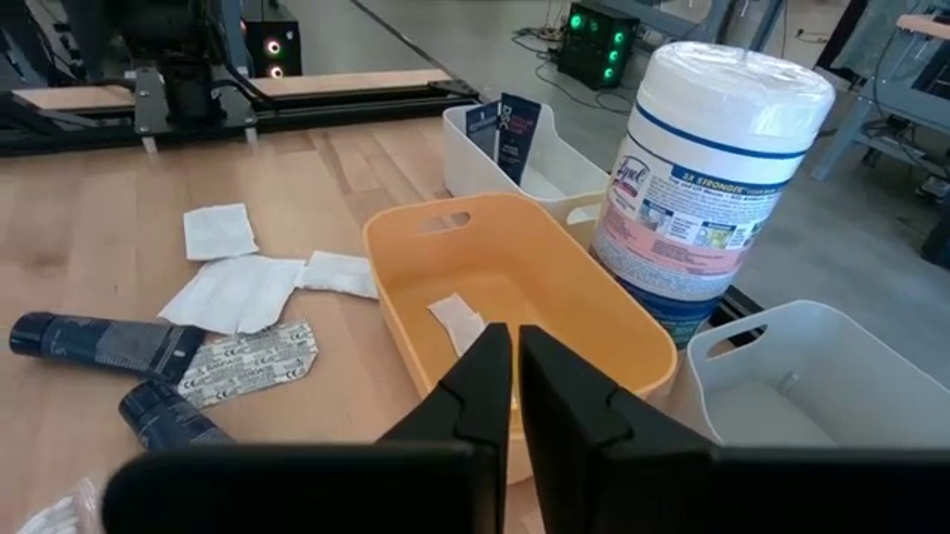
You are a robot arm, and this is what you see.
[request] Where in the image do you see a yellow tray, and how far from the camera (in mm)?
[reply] (652, 349), 292mm
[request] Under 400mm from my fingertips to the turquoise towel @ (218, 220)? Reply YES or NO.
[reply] Turquoise towel not visible.
